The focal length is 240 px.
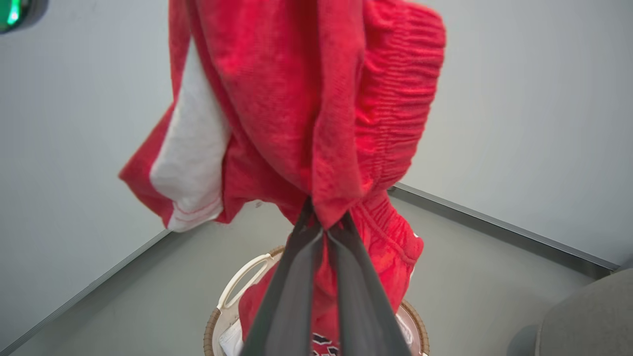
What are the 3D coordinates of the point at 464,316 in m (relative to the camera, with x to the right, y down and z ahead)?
(0.307, 0.291, 0.492)

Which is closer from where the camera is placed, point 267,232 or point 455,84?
point 455,84

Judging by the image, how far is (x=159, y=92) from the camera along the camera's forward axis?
18.13 inches

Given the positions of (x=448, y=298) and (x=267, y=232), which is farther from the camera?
(x=267, y=232)

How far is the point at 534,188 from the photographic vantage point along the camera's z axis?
0.503 meters

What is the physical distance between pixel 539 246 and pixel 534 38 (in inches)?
20.00

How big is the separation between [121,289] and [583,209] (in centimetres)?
102.3

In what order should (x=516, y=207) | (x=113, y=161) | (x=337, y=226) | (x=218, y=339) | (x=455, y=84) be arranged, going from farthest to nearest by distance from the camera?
(x=516, y=207), (x=455, y=84), (x=113, y=161), (x=218, y=339), (x=337, y=226)

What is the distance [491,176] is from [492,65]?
242 mm

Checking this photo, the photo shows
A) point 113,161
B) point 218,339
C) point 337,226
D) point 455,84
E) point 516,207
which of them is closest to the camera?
point 337,226

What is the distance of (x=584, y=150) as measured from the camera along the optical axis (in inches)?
16.61

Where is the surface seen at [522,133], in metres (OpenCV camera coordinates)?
(0.405, -0.086, 0.464)

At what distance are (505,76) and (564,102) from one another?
0.105 metres

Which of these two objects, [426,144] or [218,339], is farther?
[426,144]

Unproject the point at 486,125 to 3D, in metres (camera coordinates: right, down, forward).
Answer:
(0.351, -0.106, 0.492)

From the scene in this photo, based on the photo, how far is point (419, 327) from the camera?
34.4 cm

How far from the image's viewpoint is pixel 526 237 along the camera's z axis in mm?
567

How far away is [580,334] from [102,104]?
0.768m

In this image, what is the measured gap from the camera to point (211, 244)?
63.9 cm

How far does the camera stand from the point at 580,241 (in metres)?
0.504

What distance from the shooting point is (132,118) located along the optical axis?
43.9 centimetres

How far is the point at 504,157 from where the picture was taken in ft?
1.660

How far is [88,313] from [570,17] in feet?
3.461
